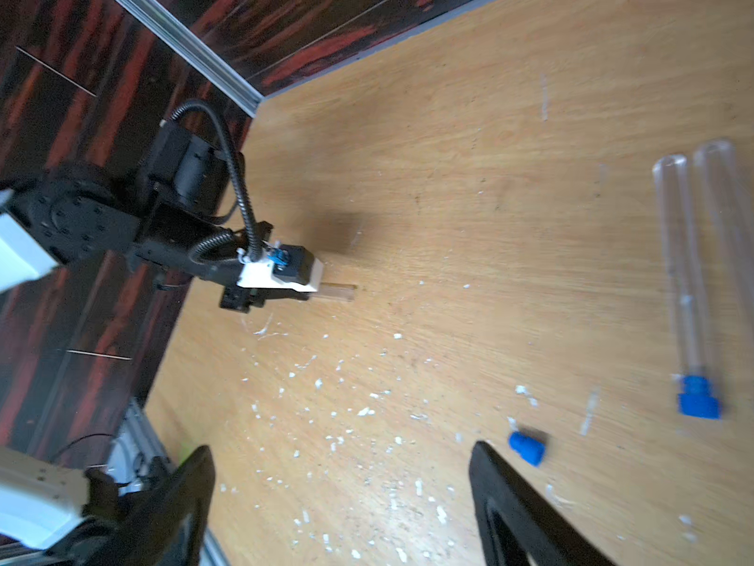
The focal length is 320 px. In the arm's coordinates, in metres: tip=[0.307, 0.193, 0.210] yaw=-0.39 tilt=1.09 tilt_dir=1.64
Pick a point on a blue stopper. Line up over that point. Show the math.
Blue stopper: at (698, 403)
Spot straight below the gripper: (511, 454)
Error right in the picture ~ 0.105 m
Error up in the picture ~ 0.026 m
Picture right, in the arm's axes = (cos(yaw), sin(yaw)) = (cos(-0.39), sin(-0.39)) = (0.925, -0.380)
Picture up, in the arm's axes = (-sin(yaw), cos(yaw)) = (0.380, 0.925)
Move = error right * picture right + error up * picture up = 0.105 * (0.925, -0.380) + 0.026 * (0.380, 0.925) = (0.107, -0.016) m
New position = tip + move = (0.307, 0.193) + (0.107, -0.016) = (0.414, 0.177) m
Length of the move = sqrt(0.107**2 + (-0.016)**2) = 0.108 m
Lined up already (within 0.02 m)? 0.108 >= 0.02, so no
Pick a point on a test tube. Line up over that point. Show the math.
Test tube: at (688, 307)
Spot straight below the gripper: (511, 454)
Error right in the picture ~ 0.118 m
Error up in the picture ~ 0.078 m
Picture right, in the arm's axes = (cos(yaw), sin(yaw)) = (cos(-0.39), sin(-0.39)) = (0.925, -0.380)
Picture up, in the arm's axes = (-sin(yaw), cos(yaw)) = (0.380, 0.925)
Move = error right * picture right + error up * picture up = 0.118 * (0.925, -0.380) + 0.078 * (0.380, 0.925) = (0.139, 0.027) m
New position = tip + move = (0.307, 0.193) + (0.139, 0.027) = (0.446, 0.220) m
Length of the move = sqrt(0.139**2 + 0.027**2) = 0.142 m
Lined up already (within 0.02 m)? 0.142 >= 0.02, so no
